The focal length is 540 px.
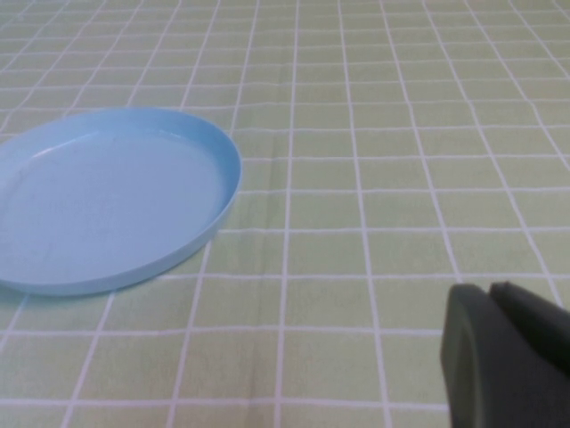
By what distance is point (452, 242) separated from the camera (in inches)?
13.39

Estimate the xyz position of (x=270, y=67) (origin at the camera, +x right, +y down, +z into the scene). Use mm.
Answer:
(-13, -155, 532)

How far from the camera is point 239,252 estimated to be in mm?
339

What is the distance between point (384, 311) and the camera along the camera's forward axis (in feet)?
0.986

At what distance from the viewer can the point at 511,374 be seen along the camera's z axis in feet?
0.258

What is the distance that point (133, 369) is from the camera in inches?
10.91

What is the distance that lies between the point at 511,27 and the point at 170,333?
49.9 centimetres

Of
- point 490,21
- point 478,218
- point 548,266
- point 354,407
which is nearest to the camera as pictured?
point 354,407

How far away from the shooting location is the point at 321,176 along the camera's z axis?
0.396 meters

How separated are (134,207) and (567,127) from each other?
34.1cm

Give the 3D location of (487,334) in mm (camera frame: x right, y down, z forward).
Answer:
(34, 18, 92)

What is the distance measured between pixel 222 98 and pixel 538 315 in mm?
424

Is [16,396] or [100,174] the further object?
[100,174]

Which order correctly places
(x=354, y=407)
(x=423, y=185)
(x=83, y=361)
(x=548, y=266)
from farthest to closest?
1. (x=423, y=185)
2. (x=548, y=266)
3. (x=83, y=361)
4. (x=354, y=407)

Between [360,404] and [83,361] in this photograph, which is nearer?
[360,404]

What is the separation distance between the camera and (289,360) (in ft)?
0.911

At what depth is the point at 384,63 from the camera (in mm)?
529

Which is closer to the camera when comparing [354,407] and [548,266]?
[354,407]

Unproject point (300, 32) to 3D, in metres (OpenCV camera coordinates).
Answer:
(0.019, -0.211, 0.592)

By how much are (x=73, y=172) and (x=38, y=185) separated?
2.5cm

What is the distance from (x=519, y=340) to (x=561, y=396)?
1.8 centimetres

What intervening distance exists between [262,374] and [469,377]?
0.183 m

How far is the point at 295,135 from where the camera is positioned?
43.9 centimetres
